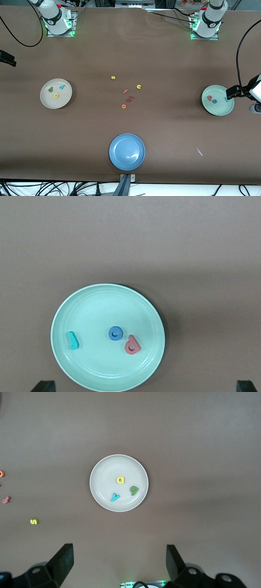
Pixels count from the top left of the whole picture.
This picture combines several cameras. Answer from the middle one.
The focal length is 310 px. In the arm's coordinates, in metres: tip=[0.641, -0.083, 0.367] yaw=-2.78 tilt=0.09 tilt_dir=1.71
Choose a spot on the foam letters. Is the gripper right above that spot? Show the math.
Foam letters: at (115, 333)
Where the gripper would land: (164, 269)
Gap right in the image ~ -0.091 m
Gap up in the image ~ -0.113 m
Image right, in the arm's axes = (cos(yaw), sin(yaw)) = (cos(-2.78), sin(-2.78)) = (-0.935, -0.354)
Image up, in the arm's axes = (-sin(yaw), cos(yaw)) = (0.354, -0.935)
Move = gap right * image right + gap up * image up = -0.091 * (-0.935, -0.354) + (-0.113) * (0.354, -0.935) = (0.045, 0.138) m
Goal = tip + move = (0.641, -0.083) + (0.045, 0.138) = (0.686, 0.055) m
Length of the move = sqrt(0.045**2 + 0.138**2) = 0.145 m
Lined up (within 0.02 m)? 0.145 >= 0.02, so no
